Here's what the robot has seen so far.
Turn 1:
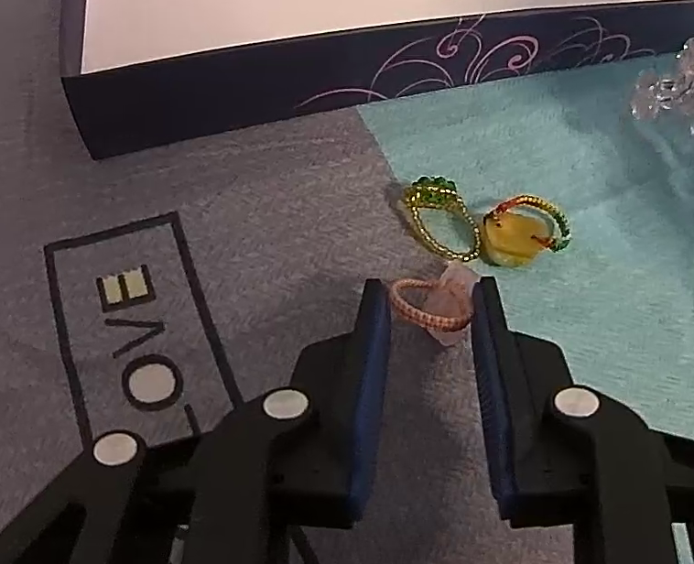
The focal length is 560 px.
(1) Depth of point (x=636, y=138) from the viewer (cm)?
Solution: I'd say 17.4 centimetres.
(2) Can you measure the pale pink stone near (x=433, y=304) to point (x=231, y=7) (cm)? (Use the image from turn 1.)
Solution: Around 13.4 centimetres.
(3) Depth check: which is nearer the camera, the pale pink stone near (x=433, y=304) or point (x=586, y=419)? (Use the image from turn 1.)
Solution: Closer: point (x=586, y=419)
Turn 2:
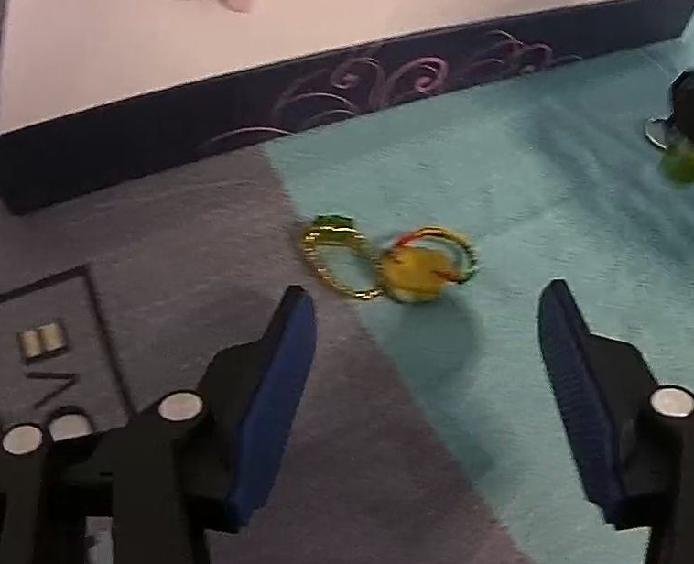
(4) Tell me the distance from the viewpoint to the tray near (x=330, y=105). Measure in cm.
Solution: I'd estimate 16.8 centimetres.
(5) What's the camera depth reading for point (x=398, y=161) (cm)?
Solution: Point (x=398, y=161) sits about 17.2 centimetres away.
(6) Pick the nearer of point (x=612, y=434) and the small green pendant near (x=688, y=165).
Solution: Point (x=612, y=434) is nearer.
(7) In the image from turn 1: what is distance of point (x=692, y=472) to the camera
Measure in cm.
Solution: It's about 7.0 centimetres away.
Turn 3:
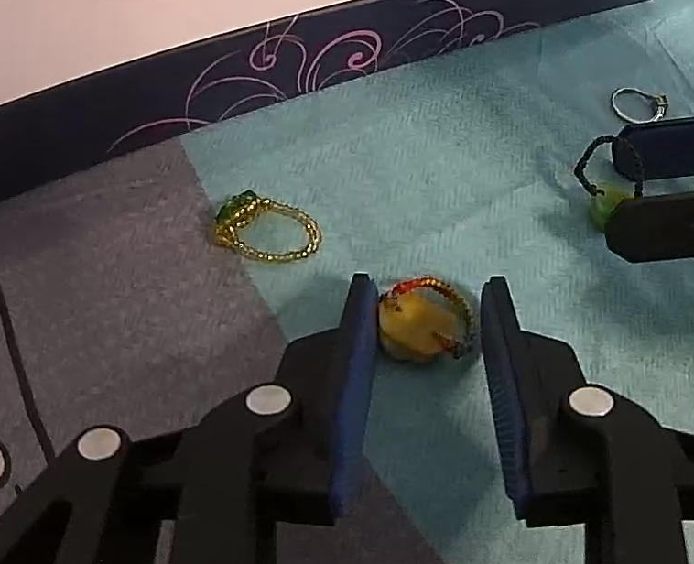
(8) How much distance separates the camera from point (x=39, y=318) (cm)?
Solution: Looks like 12.6 centimetres.
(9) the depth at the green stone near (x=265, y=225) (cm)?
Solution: Around 14.2 centimetres.
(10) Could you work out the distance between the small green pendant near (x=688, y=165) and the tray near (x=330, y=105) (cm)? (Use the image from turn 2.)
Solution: 11.3 centimetres
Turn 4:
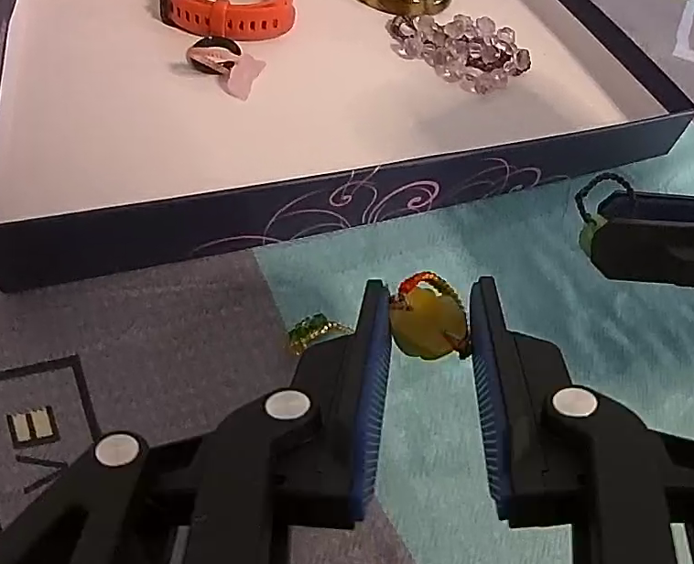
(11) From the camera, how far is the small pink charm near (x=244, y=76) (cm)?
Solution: The small pink charm near (x=244, y=76) sits about 21.3 centimetres away.
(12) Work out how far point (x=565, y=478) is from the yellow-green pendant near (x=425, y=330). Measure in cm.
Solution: Around 5.5 centimetres, point to point.
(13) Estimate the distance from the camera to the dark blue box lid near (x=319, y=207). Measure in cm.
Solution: 17.2 centimetres from the camera.
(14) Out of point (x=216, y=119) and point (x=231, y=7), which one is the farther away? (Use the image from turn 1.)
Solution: Point (x=231, y=7) is the farther one.
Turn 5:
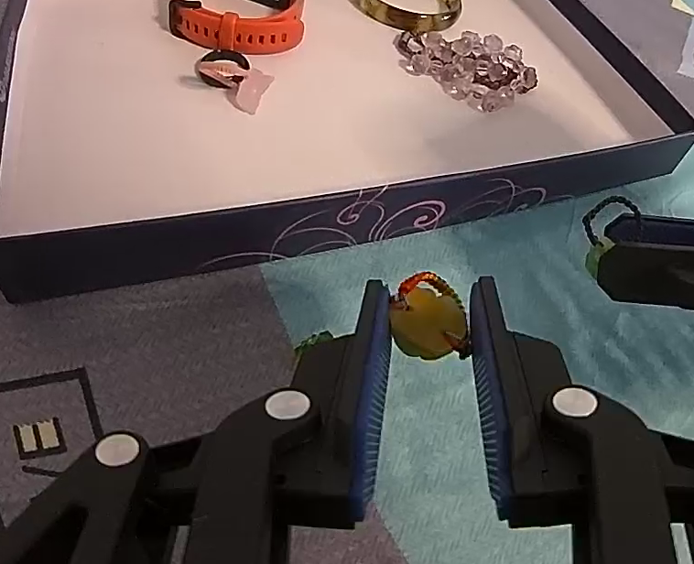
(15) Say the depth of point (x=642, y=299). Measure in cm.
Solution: Close to 14.9 centimetres.
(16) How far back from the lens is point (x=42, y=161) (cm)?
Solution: I'd estimate 18.3 centimetres.
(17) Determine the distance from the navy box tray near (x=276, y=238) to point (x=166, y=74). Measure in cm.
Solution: Roughly 10.2 centimetres.
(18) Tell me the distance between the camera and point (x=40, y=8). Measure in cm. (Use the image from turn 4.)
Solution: It's roughly 22.2 centimetres from the lens.
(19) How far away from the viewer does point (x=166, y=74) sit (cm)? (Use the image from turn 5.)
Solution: Maybe 21.8 centimetres.
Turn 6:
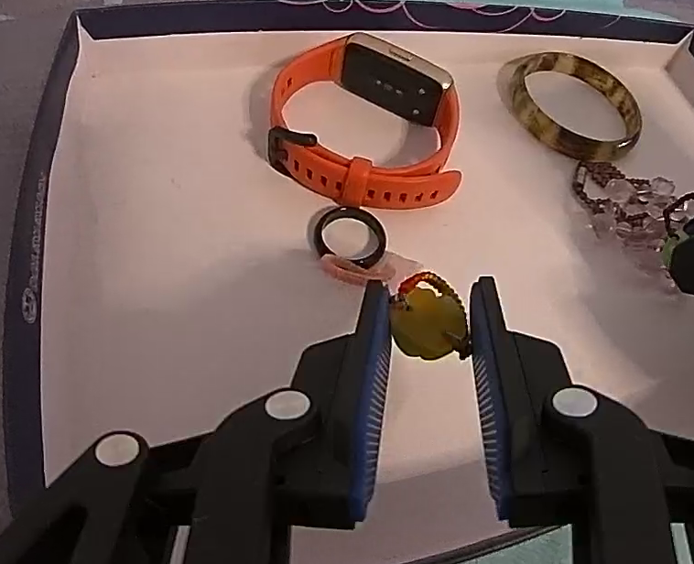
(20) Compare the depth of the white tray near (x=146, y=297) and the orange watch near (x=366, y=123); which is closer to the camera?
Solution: Pretty sure it's the white tray.
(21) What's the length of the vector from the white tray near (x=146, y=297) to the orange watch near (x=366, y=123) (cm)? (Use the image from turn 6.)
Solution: Roughly 10.2 centimetres.
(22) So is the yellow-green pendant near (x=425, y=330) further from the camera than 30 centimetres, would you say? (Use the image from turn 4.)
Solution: No
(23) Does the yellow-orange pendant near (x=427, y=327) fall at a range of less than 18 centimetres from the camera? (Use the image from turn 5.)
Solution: Yes
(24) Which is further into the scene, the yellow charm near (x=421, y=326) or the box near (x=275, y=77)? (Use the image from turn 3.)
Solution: The box is farther.
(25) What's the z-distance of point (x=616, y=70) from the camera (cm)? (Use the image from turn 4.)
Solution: Roughly 25.8 centimetres from the viewpoint.
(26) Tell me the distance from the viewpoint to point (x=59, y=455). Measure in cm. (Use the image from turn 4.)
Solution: Maybe 13.4 centimetres.
